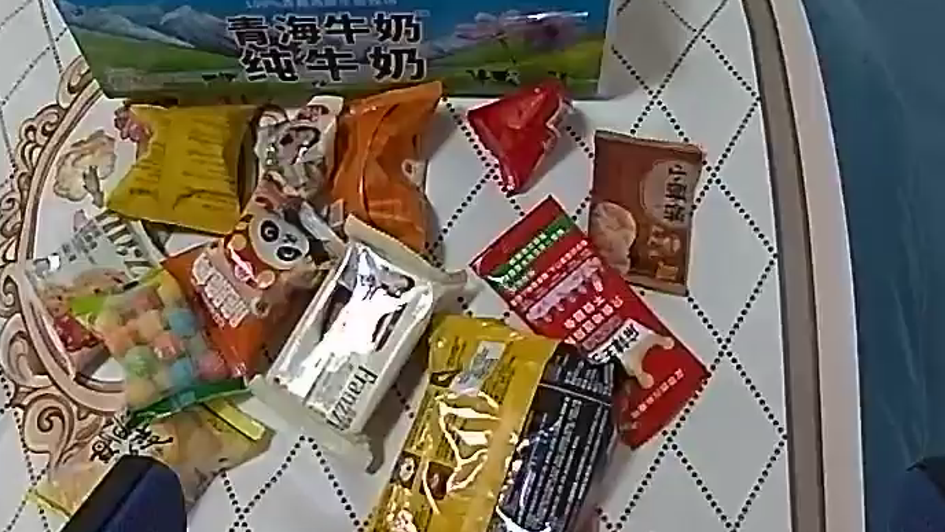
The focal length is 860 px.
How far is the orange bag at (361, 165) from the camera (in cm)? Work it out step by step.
Actual size ≈ 5.8 cm
Endpoints: (329, 164), (420, 169)
Size in the image = sqrt((420 - 329)^2 + (169 - 164)^2) = 91 px
Distance from the camera = focal length * actual size / size in the image = 860 * 5.8 / 91 = 54.8 cm
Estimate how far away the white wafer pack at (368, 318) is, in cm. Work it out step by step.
Actual size ≈ 11.9 cm
Endpoints: (309, 434), (405, 249)
Size in the image = sqrt((405 - 309)^2 + (434 - 249)^2) = 208 px
Distance from the camera = focal length * actual size / size in the image = 860 * 11.9 / 208 = 49.2 cm
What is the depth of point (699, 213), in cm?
53.7
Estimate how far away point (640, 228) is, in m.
0.526
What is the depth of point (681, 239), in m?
0.528
